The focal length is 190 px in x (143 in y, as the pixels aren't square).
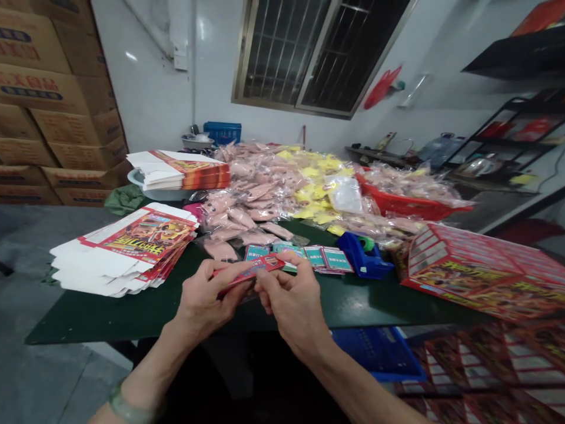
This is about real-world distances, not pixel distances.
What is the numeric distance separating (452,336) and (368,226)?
58.6cm

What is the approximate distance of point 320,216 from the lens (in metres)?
0.71

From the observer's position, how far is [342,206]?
2.317 feet

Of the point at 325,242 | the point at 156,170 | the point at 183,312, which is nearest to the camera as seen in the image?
the point at 183,312

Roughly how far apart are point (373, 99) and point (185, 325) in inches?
109.62

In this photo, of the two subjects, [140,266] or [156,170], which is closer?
[140,266]

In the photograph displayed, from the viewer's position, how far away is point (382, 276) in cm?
49.7

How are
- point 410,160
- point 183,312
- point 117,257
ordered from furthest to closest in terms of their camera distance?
point 410,160 > point 117,257 > point 183,312

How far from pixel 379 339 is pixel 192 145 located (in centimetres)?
171.4

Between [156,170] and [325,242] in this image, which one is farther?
[325,242]

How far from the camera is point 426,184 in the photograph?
84.9cm

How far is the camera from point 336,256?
0.52m

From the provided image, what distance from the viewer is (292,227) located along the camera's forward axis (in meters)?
0.66

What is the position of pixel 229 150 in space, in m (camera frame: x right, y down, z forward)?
(-0.280, -0.432, 0.955)

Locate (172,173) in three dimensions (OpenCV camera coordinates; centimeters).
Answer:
(-30.7, -14.5, 46.9)

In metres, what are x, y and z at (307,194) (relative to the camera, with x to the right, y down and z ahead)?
(0.083, -0.086, 0.723)

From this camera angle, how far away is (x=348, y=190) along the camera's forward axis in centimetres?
74.9

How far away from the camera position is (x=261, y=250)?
445 millimetres

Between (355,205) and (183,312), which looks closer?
(183,312)

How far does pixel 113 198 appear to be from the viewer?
1170mm

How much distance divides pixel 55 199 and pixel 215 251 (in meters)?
2.29

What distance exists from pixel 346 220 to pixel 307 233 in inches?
6.13

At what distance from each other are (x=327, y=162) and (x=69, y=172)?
1848mm
